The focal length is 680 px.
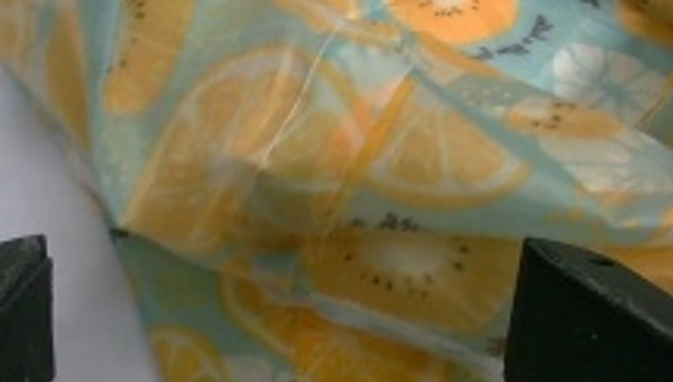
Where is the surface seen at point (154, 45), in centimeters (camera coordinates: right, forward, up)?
(-3.7, 13.6, 3.0)

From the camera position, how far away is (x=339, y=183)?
11.2 centimetres

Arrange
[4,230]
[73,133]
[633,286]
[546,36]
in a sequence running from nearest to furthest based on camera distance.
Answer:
1. [633,286]
2. [73,133]
3. [4,230]
4. [546,36]

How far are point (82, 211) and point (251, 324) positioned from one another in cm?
6.0

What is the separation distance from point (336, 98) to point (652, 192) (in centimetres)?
5.2

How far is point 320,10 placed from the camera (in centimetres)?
12.0

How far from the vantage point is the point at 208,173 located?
0.114 meters

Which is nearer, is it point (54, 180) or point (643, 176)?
point (643, 176)

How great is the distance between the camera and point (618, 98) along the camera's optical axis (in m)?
0.237

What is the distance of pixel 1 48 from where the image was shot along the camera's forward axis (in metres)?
0.158

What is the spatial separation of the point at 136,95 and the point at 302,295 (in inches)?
2.04

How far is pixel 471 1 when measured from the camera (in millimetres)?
253

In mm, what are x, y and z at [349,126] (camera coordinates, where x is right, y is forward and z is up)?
(1, 112, 10)

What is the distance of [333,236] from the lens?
4.95 inches

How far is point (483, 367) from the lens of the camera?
143 millimetres

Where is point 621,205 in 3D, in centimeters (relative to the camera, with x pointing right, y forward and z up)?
(4.4, 11.6, -0.3)

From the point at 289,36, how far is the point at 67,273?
0.093m

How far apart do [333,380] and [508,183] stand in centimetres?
6.1

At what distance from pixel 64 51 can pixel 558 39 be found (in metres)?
0.173

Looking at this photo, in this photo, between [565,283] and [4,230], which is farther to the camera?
[4,230]

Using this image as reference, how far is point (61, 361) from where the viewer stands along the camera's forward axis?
6.09 inches

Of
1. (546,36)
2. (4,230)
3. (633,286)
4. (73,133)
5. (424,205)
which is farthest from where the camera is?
(546,36)

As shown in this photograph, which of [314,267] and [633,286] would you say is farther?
[314,267]
